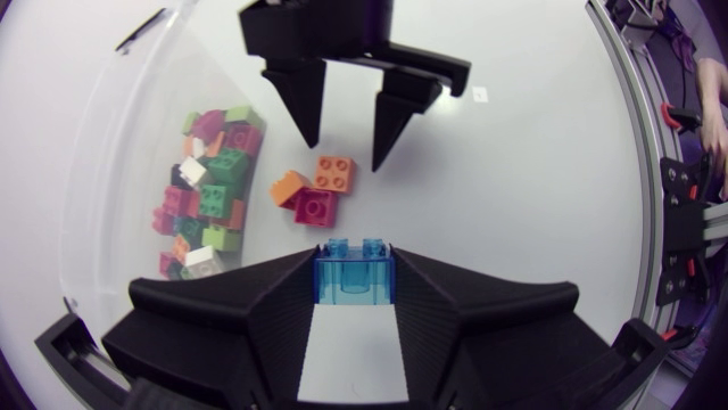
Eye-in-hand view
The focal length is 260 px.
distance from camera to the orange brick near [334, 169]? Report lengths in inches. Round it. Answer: Looks like 9 in.
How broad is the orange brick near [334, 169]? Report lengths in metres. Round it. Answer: That'd be about 0.03 m.
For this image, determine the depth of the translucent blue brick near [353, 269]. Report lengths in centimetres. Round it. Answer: Roughly 10 cm from the viewpoint.
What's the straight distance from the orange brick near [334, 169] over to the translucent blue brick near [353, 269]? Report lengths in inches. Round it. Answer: It's about 6 in.
